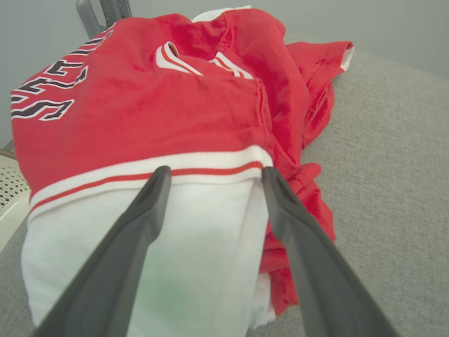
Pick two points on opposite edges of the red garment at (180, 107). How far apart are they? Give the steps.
True size ≈ 24.7 cm
Edge pixels: (23, 85), (323, 128)
Size in pixels = √((323 − 23)² + (128 − 85)²) = 303 px
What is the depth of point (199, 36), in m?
0.237
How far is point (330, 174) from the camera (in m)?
0.179
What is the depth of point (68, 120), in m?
0.147
